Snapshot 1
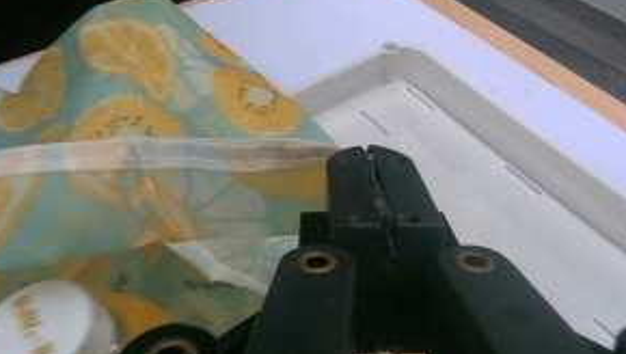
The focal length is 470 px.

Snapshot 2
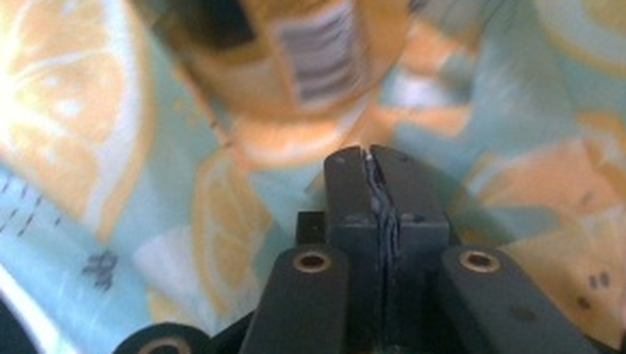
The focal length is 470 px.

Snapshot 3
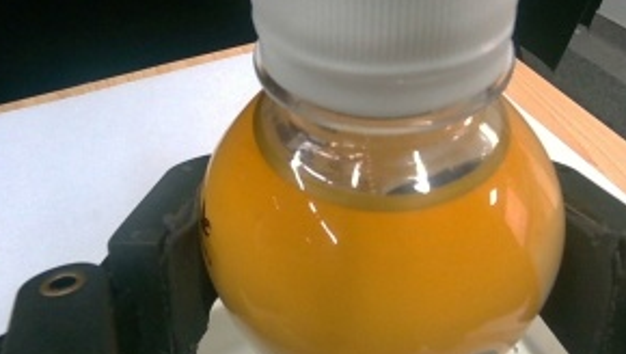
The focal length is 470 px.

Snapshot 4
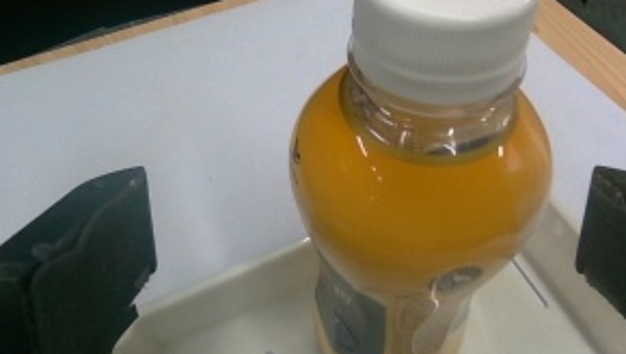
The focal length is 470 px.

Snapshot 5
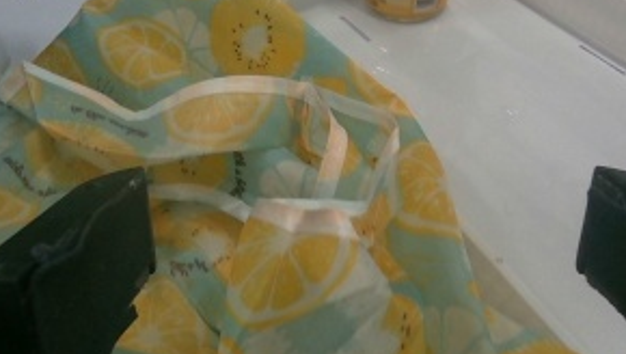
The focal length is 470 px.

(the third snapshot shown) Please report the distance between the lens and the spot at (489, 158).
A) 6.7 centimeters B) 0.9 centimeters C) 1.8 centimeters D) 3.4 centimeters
A
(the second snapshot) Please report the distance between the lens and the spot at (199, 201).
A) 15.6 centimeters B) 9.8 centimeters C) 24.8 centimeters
B
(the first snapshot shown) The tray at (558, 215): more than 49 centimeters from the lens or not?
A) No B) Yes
A
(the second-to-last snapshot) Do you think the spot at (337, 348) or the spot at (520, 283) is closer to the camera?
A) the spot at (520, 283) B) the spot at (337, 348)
B
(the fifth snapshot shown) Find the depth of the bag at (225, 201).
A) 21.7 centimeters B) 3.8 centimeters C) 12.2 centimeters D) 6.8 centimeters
A
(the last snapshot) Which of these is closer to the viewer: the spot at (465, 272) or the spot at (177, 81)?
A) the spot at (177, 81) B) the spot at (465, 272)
B
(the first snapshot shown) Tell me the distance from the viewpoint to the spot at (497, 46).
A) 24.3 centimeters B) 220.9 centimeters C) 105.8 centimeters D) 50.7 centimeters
D
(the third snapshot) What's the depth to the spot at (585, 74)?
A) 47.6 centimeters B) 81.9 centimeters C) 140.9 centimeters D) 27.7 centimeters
C
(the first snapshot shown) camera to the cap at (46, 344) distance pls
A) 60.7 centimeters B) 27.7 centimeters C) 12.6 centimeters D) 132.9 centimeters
C
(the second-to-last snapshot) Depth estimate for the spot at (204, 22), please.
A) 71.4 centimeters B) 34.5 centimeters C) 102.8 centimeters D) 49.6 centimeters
B
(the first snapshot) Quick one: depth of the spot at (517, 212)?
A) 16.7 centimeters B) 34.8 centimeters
B
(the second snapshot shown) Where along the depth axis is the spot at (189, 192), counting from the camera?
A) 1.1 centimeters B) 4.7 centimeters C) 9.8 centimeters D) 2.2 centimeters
C
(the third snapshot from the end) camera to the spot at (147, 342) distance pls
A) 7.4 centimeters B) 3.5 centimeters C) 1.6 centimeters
A
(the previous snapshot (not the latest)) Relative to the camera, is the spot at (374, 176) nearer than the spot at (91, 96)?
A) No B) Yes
B
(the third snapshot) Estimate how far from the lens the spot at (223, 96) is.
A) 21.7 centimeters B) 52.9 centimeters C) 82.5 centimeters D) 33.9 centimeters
D
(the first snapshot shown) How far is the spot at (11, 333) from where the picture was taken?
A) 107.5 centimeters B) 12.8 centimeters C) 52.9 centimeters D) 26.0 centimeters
B
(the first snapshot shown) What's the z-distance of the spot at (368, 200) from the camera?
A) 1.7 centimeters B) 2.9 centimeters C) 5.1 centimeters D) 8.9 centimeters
D
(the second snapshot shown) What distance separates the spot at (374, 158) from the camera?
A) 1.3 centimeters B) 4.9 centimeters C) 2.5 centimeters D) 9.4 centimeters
D
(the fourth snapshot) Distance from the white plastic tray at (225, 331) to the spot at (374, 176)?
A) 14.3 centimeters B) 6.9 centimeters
A
